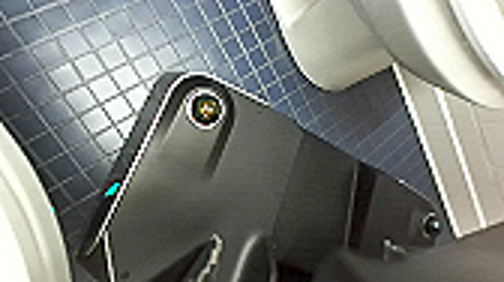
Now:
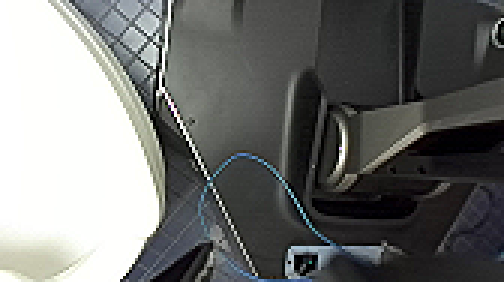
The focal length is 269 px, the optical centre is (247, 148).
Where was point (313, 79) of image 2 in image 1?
[268, 246]
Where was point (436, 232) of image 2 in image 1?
out of view
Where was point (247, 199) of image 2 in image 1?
out of view
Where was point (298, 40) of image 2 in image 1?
[263, 203]
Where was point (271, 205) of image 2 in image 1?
out of view
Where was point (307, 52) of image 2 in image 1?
[269, 216]
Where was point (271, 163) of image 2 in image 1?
out of view
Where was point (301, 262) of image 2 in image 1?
out of view
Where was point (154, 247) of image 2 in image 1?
out of view
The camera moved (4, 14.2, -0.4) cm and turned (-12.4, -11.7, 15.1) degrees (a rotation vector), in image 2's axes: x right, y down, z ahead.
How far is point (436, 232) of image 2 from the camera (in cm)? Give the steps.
Same point in image 1: out of view, so can't triangulate
Depth ≈ 48.7 cm
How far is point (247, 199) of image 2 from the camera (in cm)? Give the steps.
Same point in image 1: out of view, so can't triangulate
Depth ≈ 40.4 cm
